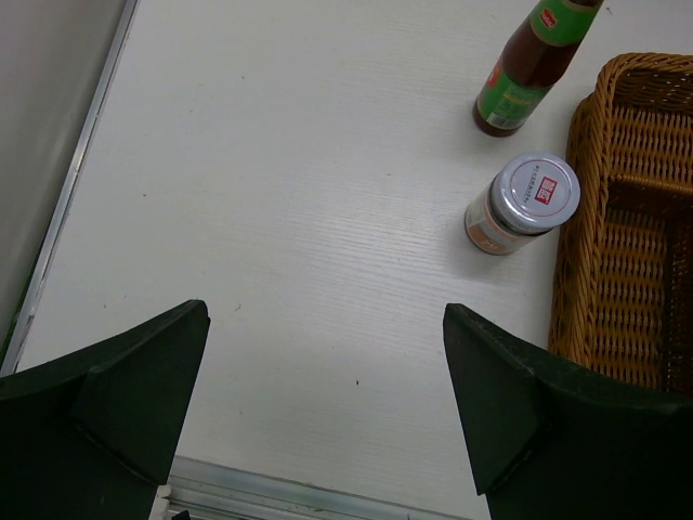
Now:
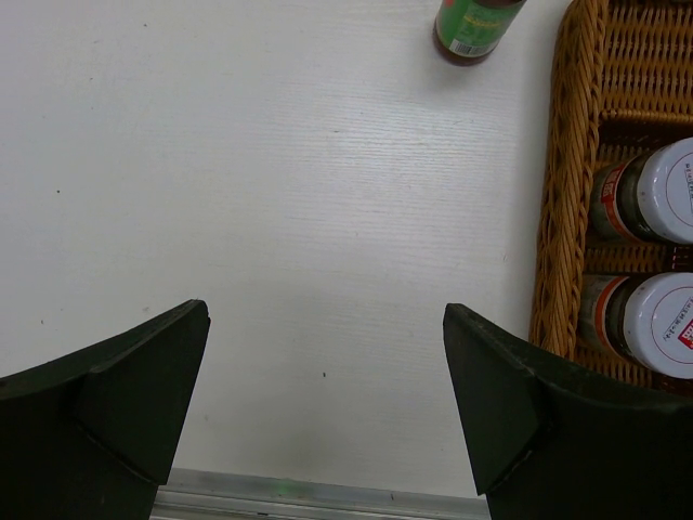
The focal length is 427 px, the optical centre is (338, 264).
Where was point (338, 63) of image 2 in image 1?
[395, 123]
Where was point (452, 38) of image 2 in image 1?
[490, 112]
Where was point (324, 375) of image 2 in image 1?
[357, 383]
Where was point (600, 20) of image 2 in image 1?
[607, 109]
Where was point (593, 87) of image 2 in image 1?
[603, 156]
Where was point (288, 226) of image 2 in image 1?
[339, 247]
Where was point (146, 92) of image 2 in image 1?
[234, 126]
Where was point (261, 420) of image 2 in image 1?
[292, 422]
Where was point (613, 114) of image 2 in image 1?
[619, 177]
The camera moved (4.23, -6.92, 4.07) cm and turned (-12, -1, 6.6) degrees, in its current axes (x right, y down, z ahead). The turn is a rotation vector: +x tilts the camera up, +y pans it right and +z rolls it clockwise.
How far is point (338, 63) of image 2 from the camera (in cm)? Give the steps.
Same point in image 1: (395, 123)
Lens distortion: small
Corrected for the turn = (395, 123) rotated by (12, 1, -6.6) degrees = (385, 7)
Disparity in y = 7 - 63 = -56 px
Pixels from centre = 7 - 264 = -257 px
Depth = (focal length * move down - pixels from centre * move ahead) / disparity = (427 * (-6.92) - (-257) * 4.07) / (-56) = (-2954.84 - (-1045.99)) / (-56) = -1908.85 / (-56) = 34.1 cm
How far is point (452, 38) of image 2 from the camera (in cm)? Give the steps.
Same point in image 1: (490, 112)
Lens distortion: small
Corrected for the turn = (490, 112) rotated by (12, 1, -6.6) degrees = (490, -20)
Disparity in y = -20 - 38 = -58 px
Pixels from centre = -20 - 264 = -284 px
Depth = (focal length * move down - pixels from centre * move ahead) / disparity = (427 * (-6.92) - (-284) * 4.07) / (-58) = (-2954.84 - (-1155.88)) / (-58) = -1798.96 / (-58) = 31.0 cm
